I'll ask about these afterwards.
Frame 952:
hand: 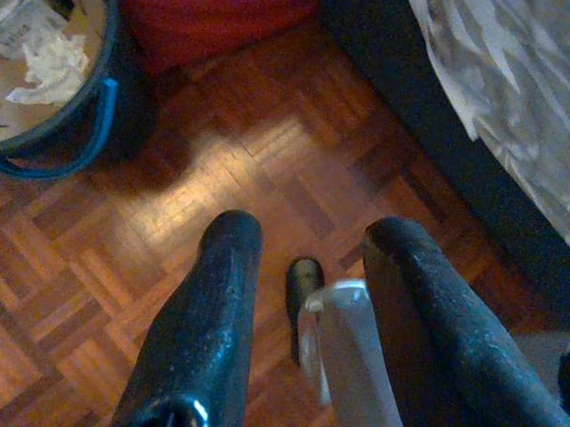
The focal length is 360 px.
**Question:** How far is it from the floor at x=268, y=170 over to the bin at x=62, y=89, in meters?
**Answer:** 0.34

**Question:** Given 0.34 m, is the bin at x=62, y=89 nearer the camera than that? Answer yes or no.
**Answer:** No.

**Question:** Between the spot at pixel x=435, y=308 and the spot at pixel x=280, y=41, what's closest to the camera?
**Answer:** spot at pixel x=435, y=308

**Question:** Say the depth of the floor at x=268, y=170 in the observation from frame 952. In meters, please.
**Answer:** 0.67

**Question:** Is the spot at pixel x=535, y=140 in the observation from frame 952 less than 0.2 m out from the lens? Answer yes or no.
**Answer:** No.

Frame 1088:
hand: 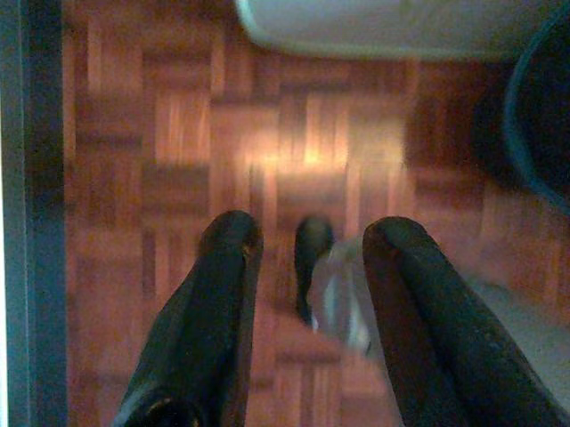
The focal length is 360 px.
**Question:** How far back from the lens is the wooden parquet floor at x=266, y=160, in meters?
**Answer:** 0.63

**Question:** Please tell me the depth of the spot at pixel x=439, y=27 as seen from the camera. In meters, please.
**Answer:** 0.53

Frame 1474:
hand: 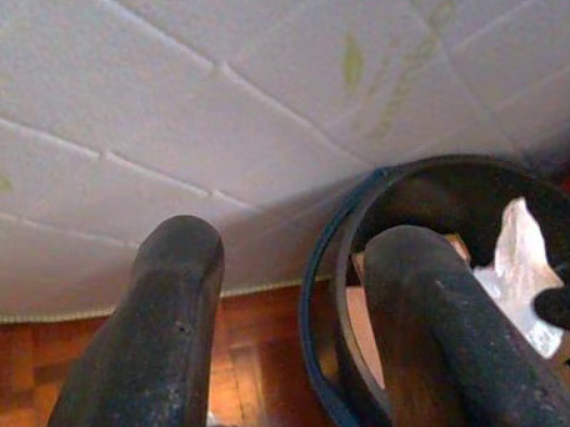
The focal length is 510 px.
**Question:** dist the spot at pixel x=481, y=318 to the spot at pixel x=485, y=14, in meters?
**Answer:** 0.30

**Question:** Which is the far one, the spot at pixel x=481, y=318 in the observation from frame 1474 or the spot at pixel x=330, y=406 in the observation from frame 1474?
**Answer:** spot at pixel x=330, y=406 in the observation from frame 1474

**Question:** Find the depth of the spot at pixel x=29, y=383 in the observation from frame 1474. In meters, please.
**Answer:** 0.59

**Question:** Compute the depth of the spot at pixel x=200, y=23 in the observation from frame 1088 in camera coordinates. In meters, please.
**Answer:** 0.61

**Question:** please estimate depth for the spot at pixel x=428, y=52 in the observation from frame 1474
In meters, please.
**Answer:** 0.34

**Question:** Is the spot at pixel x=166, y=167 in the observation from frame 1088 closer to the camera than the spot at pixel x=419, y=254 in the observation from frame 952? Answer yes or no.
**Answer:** No.

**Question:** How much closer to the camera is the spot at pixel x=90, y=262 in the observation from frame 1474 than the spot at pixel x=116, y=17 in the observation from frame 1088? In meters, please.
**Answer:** 0.12

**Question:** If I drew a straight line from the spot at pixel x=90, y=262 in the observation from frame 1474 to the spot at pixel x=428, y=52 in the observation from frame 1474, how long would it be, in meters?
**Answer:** 0.37

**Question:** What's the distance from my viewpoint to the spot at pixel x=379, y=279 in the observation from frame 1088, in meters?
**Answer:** 0.09

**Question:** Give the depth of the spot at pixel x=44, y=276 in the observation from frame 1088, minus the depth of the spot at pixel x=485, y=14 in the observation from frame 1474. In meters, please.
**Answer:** 0.29

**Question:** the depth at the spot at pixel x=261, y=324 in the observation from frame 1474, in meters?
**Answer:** 0.66

